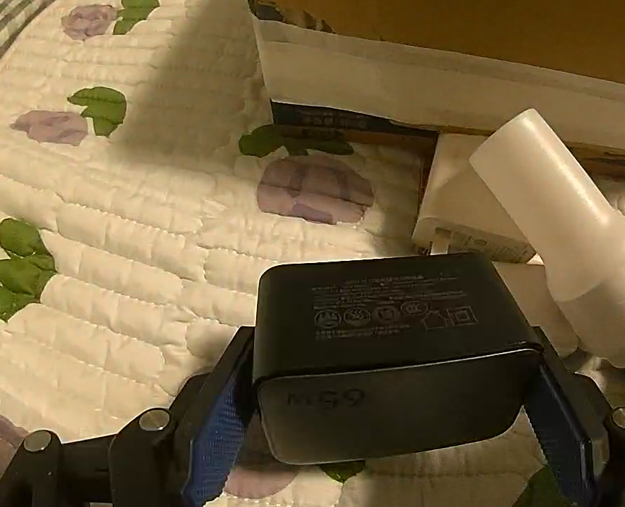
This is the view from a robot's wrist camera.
Which is nearer to the camera, would you say: the point at 453,376 or the point at 74,402? point at 453,376
Can you see the black power adapter? Yep.
